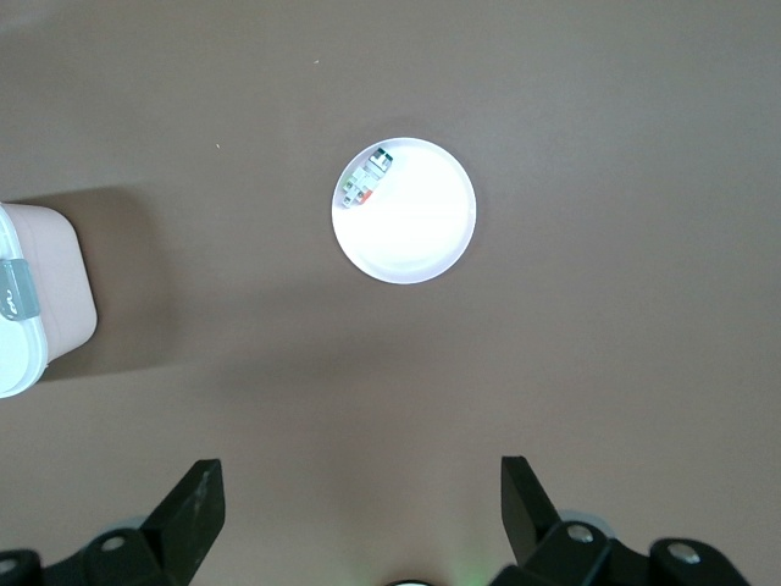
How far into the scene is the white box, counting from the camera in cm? That's 51.7 centimetres.
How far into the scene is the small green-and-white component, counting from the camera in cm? That's 57.9 centimetres.
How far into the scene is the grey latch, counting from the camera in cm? That's 49.9 centimetres.
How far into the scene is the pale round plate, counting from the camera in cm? That's 61.9 centimetres.
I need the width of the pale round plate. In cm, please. I'd estimate 18.4 centimetres.
